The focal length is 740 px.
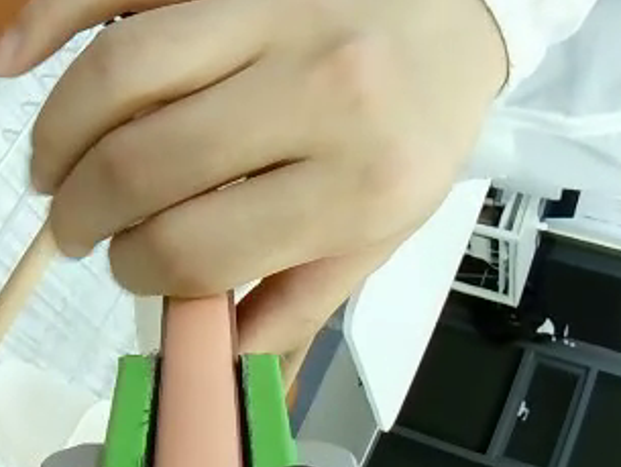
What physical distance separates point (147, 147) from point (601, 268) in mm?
5768

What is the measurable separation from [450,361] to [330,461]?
5.520 metres

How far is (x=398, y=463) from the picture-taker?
5.157 meters

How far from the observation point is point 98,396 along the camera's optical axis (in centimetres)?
67.5

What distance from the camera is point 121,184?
0.166 m

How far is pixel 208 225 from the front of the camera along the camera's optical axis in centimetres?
16.6

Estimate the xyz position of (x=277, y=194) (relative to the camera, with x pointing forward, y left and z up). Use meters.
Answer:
(0.170, 0.007, 0.009)

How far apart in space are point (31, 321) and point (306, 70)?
1.534ft

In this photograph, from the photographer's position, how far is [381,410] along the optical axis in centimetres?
150.7

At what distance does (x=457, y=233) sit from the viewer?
5.572 ft

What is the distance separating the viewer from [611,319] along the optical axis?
5.192m

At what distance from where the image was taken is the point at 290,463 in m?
0.119

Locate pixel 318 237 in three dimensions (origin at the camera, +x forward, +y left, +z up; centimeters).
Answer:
(17.6, -0.2, -0.1)

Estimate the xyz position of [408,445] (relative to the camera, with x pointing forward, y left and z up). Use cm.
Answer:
(520.8, -73.8, -153.0)

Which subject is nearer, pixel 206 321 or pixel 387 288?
pixel 206 321

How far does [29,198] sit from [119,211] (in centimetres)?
39.5

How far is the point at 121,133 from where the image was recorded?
0.167 meters

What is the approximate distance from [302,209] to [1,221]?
0.405m

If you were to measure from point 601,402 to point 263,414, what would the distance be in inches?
208.32
